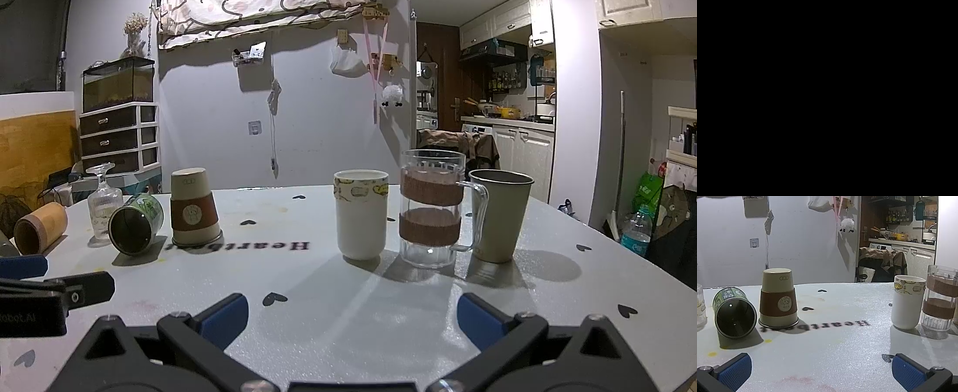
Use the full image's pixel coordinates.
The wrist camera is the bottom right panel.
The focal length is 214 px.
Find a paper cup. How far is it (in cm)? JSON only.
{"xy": [778, 298], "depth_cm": 38.4}
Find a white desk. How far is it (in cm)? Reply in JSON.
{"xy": [836, 354], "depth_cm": 31.5}
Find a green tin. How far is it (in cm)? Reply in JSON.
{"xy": [733, 313], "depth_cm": 33.4}
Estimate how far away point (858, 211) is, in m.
1.272
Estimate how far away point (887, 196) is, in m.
2.747
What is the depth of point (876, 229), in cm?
331.9
